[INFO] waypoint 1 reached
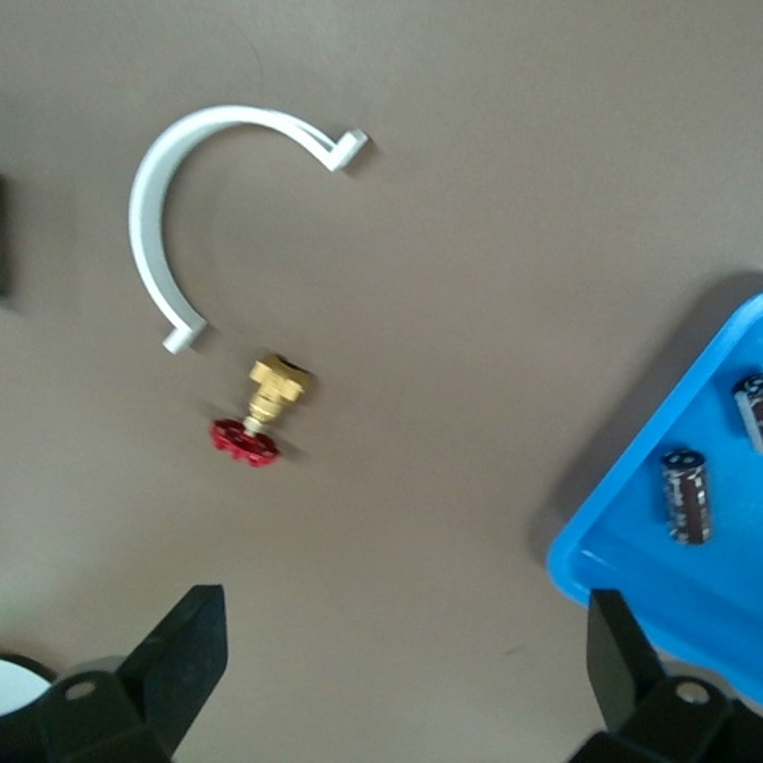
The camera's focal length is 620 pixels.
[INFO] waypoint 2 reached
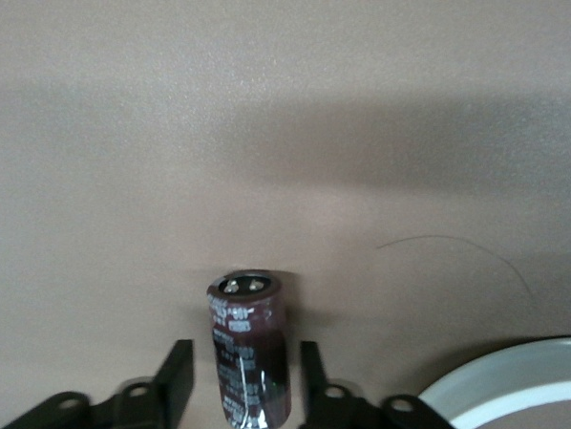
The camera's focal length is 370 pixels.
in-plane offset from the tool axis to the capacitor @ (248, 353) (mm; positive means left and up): -3, 19
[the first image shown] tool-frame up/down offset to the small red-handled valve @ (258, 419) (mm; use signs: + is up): 17
